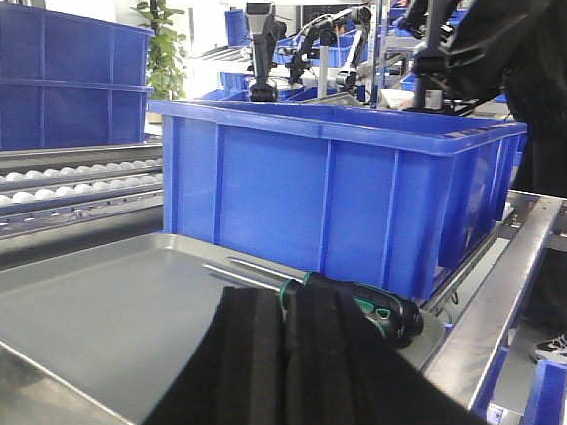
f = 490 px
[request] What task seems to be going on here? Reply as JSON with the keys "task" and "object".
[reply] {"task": "reaching toward or handling tools on a work surface", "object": "tools with black and green handles"}
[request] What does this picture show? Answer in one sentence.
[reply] A dark gripper reaches over a grey surface where tools with black and green handles lie beside a blue plastic bin.
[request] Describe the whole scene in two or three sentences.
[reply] The view looks across a grey work surface with a large blue plastic bin standing on it and black-and-green-handled tools lying in front of the bin. On the left there are metal rails with rows of pale rounded pieces and another blue container above them. More blue bins, dark equipment and some green leaves can be seen in the background, while the dark gripper shows at the bottom.
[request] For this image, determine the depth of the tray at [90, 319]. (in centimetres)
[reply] 39.7 cm
